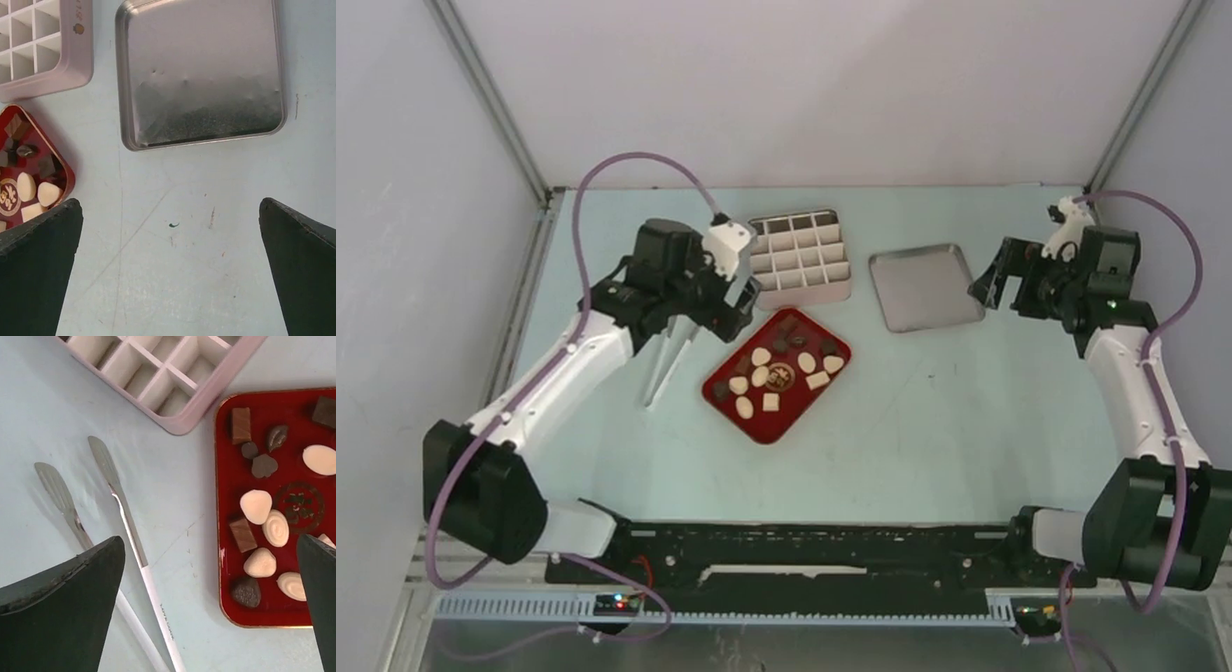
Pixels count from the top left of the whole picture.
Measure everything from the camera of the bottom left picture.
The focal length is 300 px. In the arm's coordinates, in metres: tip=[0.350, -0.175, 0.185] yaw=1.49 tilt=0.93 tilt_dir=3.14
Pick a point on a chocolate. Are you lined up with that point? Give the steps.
Chocolate: pixel (276, 527)
Where the gripper would land if lowered vertically: (226, 527)
Error right in the image ≈ 0.050 m
Error up in the image ≈ 0.001 m
Image right, in the arm's axes = (cos(yaw), sin(yaw)) = (cos(1.49), sin(1.49)) = (0.081, 0.997)
Image up, in the arm's axes = (-sin(yaw), cos(yaw)) = (-0.997, 0.081)
Move = error right * image right + error up * image up = 0.050 * (0.081, 0.997) + 0.001 * (-0.997, 0.081) = (0.003, 0.050) m
Target = tip + move = (0.350, -0.175) + (0.003, 0.050) = (0.353, -0.125) m
Distance to move = sqrt(0.003^2 + 0.050^2) = 0.050 m
Lined up (within 0.02 m)? 0.050 >= 0.02, so no
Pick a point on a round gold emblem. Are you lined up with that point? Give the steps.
Round gold emblem: pixel (299, 504)
Where the gripper would land if lowered vertically: (226, 527)
Error right in the image ≈ 0.075 m
Error up in the image ≈ 0.025 m
Image right, in the arm's axes = (cos(yaw), sin(yaw)) = (cos(1.49), sin(1.49)) = (0.081, 0.997)
Image up, in the arm's axes = (-sin(yaw), cos(yaw)) = (-0.997, 0.081)
Move = error right * image right + error up * image up = 0.075 * (0.081, 0.997) + 0.025 * (-0.997, 0.081) = (-0.019, 0.077) m
Target = tip + move = (0.350, -0.175) + (-0.019, 0.077) = (0.331, -0.098) m
Distance to move = sqrt((-0.019)^2 + 0.077^2) = 0.079 m
Lined up (within 0.02 m)? 0.079 >= 0.02, so no
